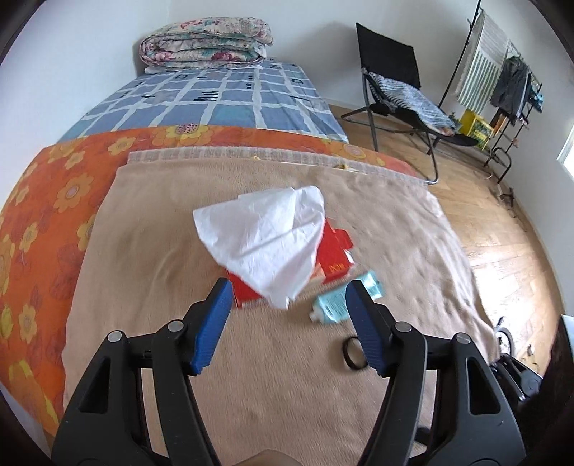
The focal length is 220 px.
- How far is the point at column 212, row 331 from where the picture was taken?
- Its depth is about 3.3 inches.
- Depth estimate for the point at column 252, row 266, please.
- I'd say 7.4 inches.
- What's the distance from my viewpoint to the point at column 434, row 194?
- Its depth is about 42.8 inches.
